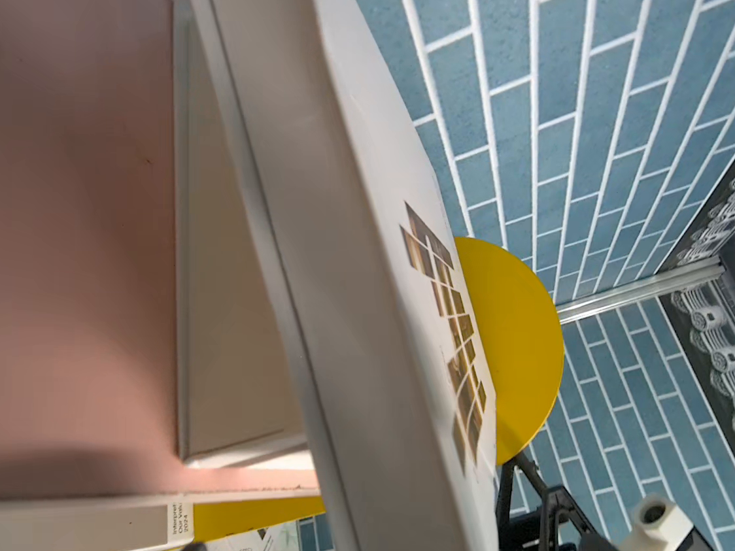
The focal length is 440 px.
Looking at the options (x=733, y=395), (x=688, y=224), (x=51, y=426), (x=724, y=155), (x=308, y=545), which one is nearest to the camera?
(x=51, y=426)

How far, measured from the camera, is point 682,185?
1.861 feet

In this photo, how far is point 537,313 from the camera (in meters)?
0.360

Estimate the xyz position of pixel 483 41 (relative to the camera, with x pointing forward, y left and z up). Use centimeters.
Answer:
(34.0, -8.9, 16.5)

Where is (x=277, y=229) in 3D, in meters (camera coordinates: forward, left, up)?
(0.097, 0.019, 0.009)

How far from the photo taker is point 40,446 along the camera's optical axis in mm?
82

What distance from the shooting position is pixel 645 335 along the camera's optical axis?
2.787 feet

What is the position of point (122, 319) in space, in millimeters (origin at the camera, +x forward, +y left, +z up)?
(110, 59, -10)

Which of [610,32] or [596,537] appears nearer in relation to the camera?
[596,537]

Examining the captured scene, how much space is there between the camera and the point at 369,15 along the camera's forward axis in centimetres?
31.1

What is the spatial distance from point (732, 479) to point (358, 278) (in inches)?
37.65

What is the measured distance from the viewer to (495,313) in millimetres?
367

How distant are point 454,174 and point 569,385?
1.973ft

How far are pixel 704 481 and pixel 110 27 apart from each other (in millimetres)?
988

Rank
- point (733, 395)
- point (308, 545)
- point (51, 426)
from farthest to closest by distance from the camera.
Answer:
point (308, 545) → point (733, 395) → point (51, 426)

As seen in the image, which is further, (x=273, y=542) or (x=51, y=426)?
(x=273, y=542)

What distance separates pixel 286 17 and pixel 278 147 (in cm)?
2.6

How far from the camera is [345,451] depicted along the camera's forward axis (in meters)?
0.090

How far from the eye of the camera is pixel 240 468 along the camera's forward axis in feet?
0.432

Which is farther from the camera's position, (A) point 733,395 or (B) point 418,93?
(A) point 733,395

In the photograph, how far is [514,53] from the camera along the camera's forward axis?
35.3 cm

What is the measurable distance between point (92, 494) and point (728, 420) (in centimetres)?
99.3

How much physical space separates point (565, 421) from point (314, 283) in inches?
35.38
